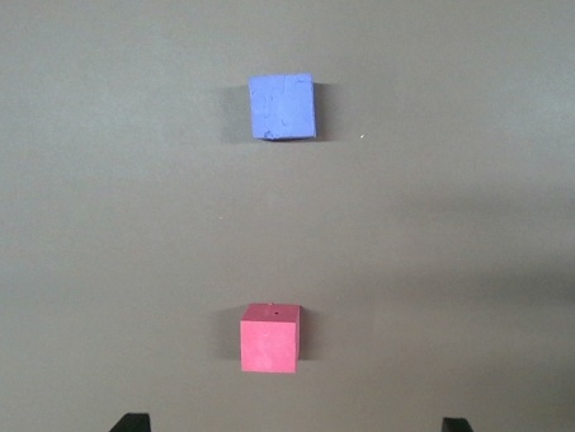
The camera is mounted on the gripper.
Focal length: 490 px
How wide does the hand have to open to take the pinkish-red cube at (269, 337)? Give it in centimeters. 6.6
Work out how far the purple-blue cube at (283, 107) is from the pinkish-red cube at (269, 337). Give it in centimeters. 23.9
